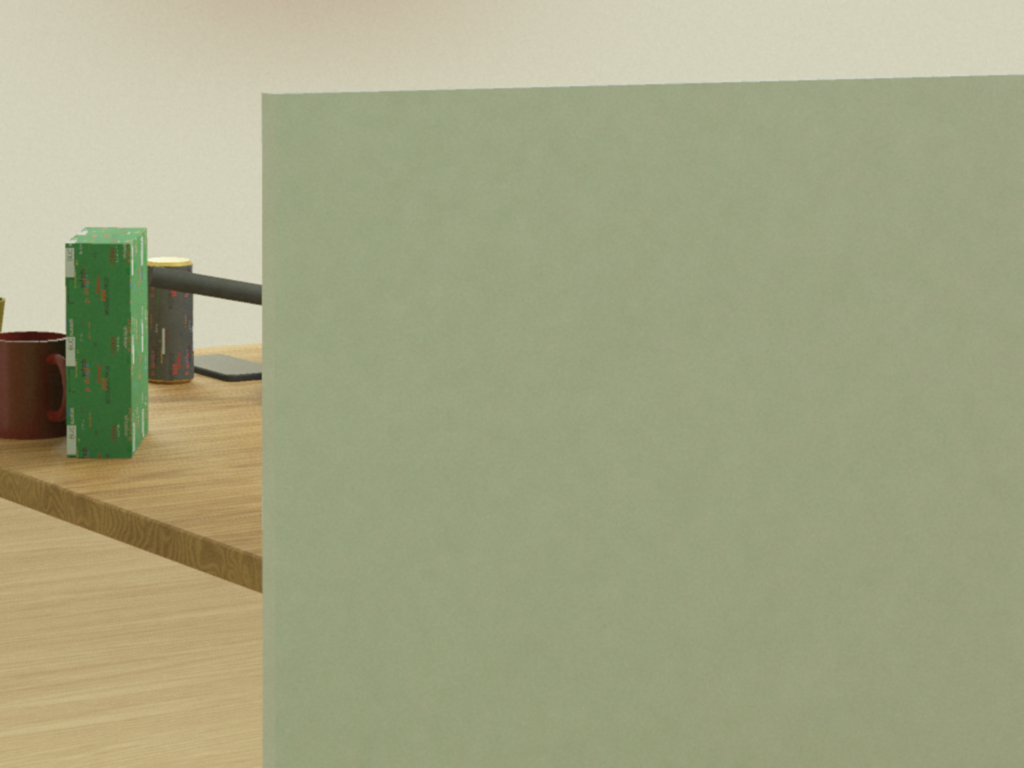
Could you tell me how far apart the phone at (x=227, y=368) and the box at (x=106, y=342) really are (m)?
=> 0.55
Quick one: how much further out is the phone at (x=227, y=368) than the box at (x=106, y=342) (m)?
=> 0.54
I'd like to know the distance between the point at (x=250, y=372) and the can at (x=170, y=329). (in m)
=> 0.11
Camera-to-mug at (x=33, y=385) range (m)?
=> 2.97
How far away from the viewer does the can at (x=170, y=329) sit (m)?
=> 3.33
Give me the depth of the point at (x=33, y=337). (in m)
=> 3.05
